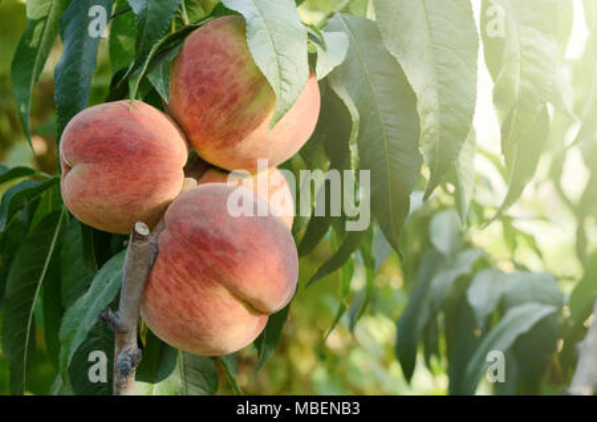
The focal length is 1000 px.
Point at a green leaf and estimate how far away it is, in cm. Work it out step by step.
Pixel: (381, 121)
Opposite edges: (360, 17), (397, 248)
Apparent size = sqrt((397 - 360)^2 + (248 - 17)^2) = 234 px
True size ≈ 11.0 cm
Depth = focal length * true size / apparent size = 1000 * 11.0 / 234 = 47.0 cm
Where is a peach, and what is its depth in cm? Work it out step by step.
Pixel: (218, 272)
Opposite edges: (187, 351), (250, 191)
Apparent size = sqrt((250 - 187)^2 + (351 - 191)^2) = 172 px
True size ≈ 7.3 cm
Depth = focal length * true size / apparent size = 1000 * 7.3 / 172 = 42.4 cm
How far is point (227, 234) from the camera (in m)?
0.425
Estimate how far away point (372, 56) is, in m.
0.486
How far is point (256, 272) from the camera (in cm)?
42.8
